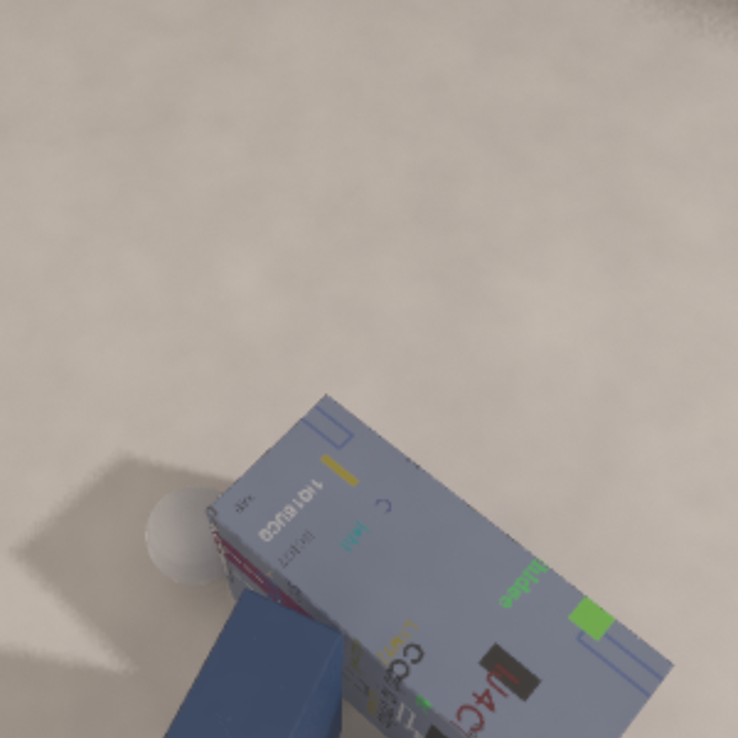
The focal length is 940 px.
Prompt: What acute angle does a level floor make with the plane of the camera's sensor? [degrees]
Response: 32

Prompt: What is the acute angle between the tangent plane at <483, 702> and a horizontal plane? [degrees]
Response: 0

